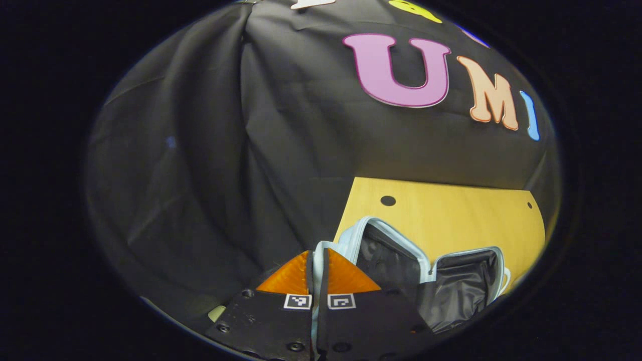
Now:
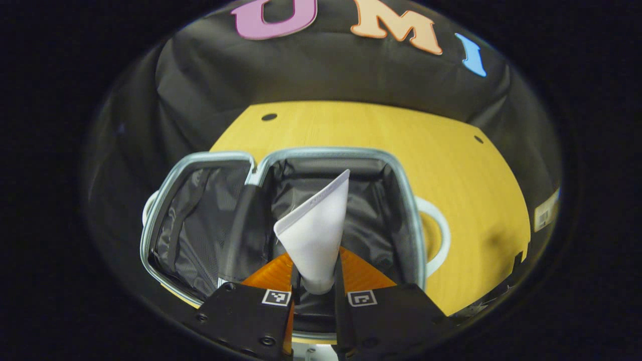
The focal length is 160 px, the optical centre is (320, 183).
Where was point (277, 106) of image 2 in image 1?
[387, 184]
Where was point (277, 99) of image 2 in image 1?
[386, 176]
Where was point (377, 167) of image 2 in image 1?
[488, 255]
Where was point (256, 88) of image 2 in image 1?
[373, 163]
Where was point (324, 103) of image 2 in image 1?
[430, 185]
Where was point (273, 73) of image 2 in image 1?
[394, 152]
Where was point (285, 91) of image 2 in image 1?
[400, 171]
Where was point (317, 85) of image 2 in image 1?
[429, 169]
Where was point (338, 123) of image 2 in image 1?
[450, 212]
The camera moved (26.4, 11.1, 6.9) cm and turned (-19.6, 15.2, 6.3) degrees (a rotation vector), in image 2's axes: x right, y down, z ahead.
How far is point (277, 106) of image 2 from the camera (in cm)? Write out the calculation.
In image 1: (387, 184)
Lens distortion: too large to triangulate
Depth by eye ≈ 53.2 cm
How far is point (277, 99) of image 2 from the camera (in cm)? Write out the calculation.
In image 1: (386, 176)
Lens distortion: too large to triangulate
Depth by eye ≈ 52.2 cm
